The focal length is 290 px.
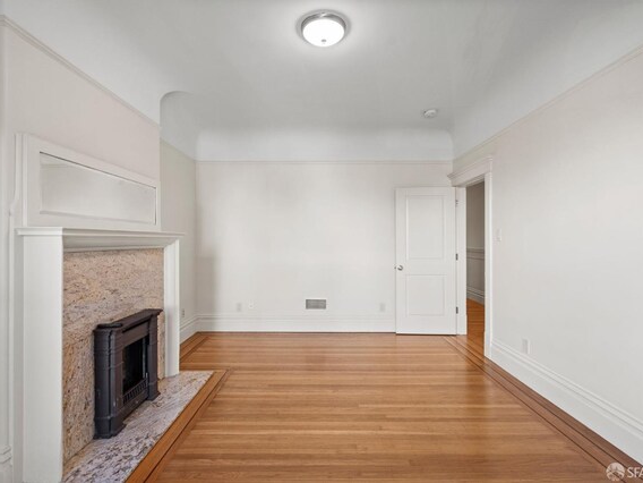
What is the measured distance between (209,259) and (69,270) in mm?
2538

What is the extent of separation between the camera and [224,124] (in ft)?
12.7

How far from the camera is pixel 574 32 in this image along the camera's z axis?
2.05 meters

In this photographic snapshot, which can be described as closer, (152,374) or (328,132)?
(152,374)

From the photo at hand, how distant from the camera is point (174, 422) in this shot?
2.09 meters

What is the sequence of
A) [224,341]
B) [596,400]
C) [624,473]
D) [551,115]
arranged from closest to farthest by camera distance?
[624,473], [596,400], [551,115], [224,341]

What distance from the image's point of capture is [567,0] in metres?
1.84

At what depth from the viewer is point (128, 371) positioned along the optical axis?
221cm

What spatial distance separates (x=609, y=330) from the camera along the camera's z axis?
74.7 inches

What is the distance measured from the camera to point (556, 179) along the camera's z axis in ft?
7.61

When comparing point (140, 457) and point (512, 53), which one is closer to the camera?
point (140, 457)

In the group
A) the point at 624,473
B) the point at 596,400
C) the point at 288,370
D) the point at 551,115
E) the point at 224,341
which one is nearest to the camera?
the point at 624,473

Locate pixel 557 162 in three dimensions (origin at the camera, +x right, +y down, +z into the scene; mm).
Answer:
(1839, -614, 2306)

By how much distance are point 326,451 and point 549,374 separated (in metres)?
1.91

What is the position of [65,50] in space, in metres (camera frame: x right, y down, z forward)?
(-1.59, -1.18, 1.81)

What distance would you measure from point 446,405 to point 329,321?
2089 mm

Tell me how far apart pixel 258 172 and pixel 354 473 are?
3.62m

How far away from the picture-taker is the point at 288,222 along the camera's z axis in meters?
4.24

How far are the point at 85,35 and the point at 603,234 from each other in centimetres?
366

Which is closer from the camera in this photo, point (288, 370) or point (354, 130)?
point (288, 370)

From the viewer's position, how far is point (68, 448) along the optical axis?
5.54 feet

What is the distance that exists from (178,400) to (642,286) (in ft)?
10.5

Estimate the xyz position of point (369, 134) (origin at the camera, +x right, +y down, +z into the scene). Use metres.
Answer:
(0.68, -1.52, 4.18)
